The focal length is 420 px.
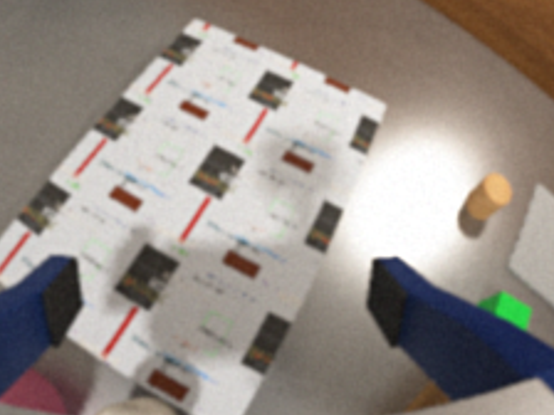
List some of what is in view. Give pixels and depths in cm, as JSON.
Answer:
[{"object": "cylinder", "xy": [488, 196], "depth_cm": 27.6}, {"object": "book", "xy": [199, 216], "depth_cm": 23.5}]

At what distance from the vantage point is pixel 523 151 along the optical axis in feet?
1.109

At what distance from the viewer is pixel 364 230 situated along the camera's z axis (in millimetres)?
279

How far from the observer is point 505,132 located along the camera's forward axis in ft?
1.129

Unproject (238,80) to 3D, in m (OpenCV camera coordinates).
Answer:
(-0.026, -0.088, 0.281)

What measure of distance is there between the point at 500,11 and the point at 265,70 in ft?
0.971

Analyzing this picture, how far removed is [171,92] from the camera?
10.51 inches

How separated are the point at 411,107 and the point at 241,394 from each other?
257 millimetres

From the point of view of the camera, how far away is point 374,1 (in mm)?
393

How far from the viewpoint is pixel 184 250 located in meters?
0.225

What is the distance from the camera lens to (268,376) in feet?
0.752

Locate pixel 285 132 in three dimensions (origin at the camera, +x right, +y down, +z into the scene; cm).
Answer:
(0.6, -4.9, 26.9)

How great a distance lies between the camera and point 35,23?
30.5 centimetres
